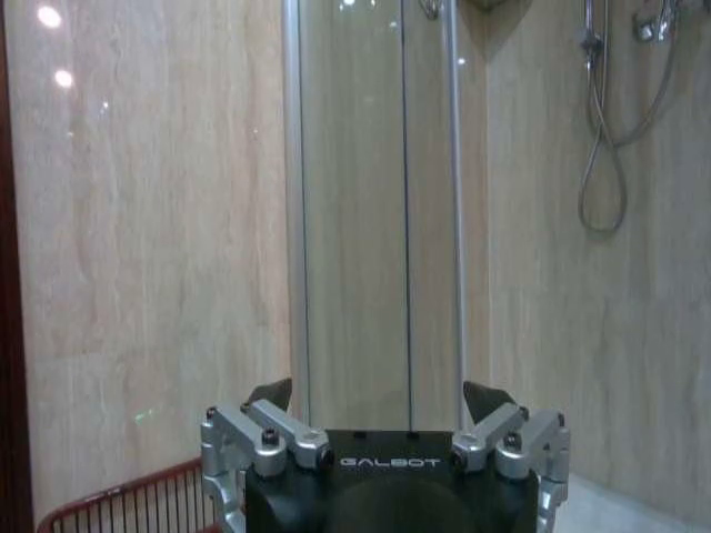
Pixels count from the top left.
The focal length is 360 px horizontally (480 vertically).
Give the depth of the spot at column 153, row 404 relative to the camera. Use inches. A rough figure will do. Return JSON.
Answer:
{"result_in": 29}
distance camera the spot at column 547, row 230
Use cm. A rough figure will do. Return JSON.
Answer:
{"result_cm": 124}
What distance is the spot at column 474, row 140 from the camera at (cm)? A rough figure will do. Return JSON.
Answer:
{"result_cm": 136}
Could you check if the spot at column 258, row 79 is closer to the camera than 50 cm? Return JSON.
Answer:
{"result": false}
